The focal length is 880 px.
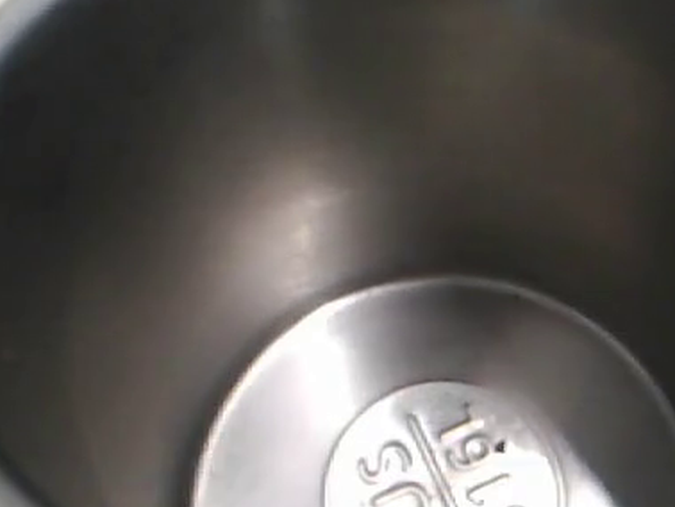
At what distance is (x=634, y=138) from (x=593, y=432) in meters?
0.041

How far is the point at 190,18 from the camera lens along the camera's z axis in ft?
0.318

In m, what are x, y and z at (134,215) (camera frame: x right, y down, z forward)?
(-0.023, -0.004, 0.103)

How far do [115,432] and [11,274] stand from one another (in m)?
0.026

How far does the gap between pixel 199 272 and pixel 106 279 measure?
0.018 m

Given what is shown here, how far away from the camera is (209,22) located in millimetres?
99

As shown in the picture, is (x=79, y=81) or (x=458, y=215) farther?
(x=458, y=215)

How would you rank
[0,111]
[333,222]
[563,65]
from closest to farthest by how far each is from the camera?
[0,111]
[563,65]
[333,222]

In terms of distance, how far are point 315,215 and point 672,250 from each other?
0.160 feet

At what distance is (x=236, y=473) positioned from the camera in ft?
0.400

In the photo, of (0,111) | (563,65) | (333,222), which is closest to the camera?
(0,111)

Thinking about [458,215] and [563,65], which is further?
[458,215]

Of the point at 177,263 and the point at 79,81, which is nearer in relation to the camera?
the point at 79,81

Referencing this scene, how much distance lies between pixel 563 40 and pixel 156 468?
71 millimetres

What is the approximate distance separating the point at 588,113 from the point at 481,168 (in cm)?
1.9

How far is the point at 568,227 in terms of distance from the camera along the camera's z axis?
0.402 feet

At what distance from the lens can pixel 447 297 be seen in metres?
0.135

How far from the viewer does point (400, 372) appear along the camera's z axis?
0.107 meters

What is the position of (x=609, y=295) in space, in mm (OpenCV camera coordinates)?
(39, 6, 124)

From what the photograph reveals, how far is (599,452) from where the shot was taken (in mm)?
118

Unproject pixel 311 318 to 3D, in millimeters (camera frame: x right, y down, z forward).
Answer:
(-4, 10, 133)

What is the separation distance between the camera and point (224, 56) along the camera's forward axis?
10.2 cm

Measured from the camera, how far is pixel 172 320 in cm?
11.3
